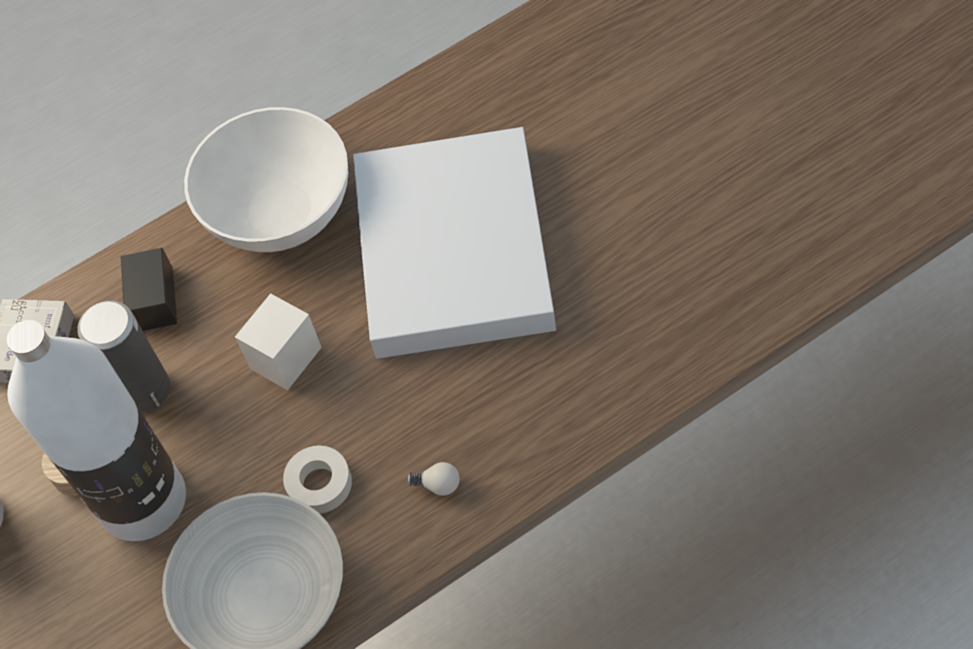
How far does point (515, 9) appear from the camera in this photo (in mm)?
1762

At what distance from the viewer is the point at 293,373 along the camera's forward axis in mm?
1530

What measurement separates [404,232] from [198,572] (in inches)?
15.72

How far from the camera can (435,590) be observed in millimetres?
1430

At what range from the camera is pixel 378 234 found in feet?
5.165

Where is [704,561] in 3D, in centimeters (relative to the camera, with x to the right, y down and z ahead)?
(29.4, 32.0, 208.2)

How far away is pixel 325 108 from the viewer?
2.561 metres

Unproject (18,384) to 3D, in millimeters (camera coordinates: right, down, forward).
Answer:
(-382, 49, 1256)

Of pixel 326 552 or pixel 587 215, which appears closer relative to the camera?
pixel 326 552

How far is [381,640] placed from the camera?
6.802 feet

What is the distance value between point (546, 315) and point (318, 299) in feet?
0.803

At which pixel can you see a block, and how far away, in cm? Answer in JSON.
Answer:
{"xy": [149, 288], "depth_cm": 156.5}

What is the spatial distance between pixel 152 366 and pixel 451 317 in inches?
11.60

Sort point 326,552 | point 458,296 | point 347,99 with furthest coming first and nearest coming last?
1. point 347,99
2. point 458,296
3. point 326,552

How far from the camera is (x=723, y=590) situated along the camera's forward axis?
205.8 cm

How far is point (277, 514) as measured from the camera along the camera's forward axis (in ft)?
4.716

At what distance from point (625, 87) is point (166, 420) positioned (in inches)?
24.02

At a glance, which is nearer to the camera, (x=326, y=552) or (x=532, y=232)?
(x=326, y=552)
